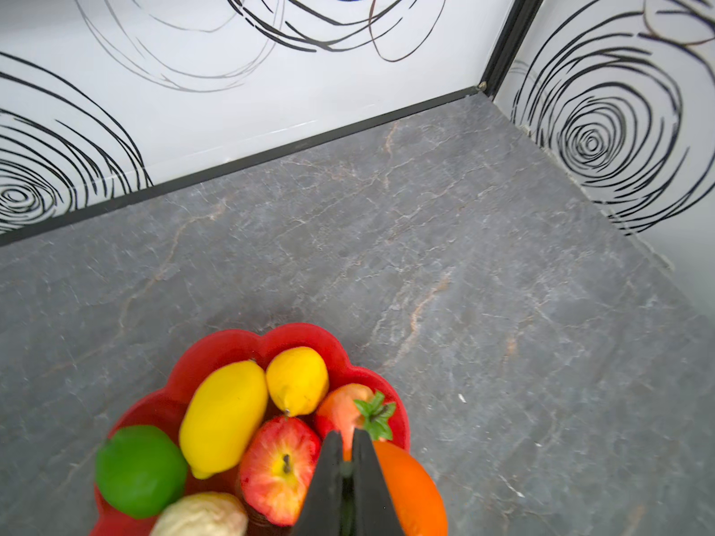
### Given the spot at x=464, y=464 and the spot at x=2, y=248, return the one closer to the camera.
spot at x=464, y=464

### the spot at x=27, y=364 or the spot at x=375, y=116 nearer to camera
spot at x=27, y=364

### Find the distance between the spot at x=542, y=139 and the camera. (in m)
0.562

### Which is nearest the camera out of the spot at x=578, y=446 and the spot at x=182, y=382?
spot at x=182, y=382

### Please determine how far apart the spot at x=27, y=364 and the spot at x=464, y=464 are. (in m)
0.450

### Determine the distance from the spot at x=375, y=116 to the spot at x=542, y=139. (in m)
0.310

